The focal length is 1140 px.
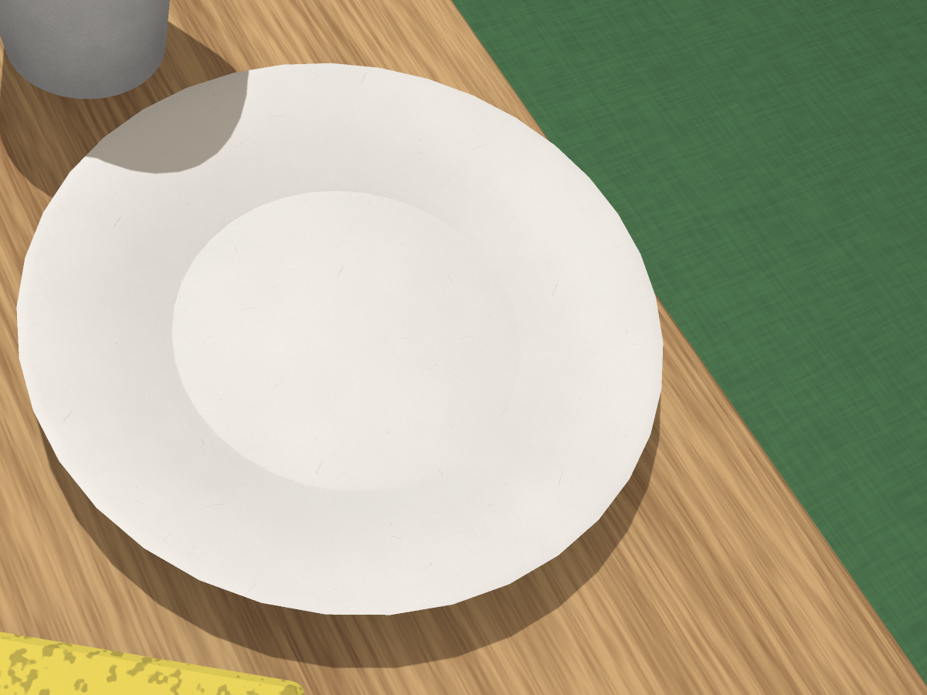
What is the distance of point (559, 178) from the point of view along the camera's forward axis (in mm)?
349

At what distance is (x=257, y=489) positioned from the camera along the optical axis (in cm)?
29.1

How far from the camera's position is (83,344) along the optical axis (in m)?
0.295

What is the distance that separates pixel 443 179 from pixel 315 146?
0.040 m

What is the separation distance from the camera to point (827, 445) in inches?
49.62

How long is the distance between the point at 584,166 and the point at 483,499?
44.90 inches

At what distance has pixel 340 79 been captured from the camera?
0.352 m

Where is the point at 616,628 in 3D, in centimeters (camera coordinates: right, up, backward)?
(4.0, -7.3, -29.8)

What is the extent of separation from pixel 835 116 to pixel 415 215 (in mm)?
1314

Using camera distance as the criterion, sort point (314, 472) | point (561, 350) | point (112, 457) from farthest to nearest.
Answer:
point (561, 350) > point (314, 472) > point (112, 457)

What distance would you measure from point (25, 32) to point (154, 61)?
0.135ft

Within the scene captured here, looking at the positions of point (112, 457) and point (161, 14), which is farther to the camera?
point (161, 14)

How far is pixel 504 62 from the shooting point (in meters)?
1.461

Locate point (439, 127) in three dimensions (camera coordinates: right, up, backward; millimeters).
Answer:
(-8, 68, -354)

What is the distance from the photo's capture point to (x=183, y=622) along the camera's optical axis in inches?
10.94

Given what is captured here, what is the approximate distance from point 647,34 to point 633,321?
129.6 cm

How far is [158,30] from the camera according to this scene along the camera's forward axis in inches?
13.67

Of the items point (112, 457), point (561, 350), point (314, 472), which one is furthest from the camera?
point (561, 350)

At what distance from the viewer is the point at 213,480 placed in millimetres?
287

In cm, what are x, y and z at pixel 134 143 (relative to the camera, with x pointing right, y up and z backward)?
(-9.4, 5.8, -32.5)

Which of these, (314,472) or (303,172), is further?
(303,172)

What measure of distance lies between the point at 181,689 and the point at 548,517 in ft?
0.325
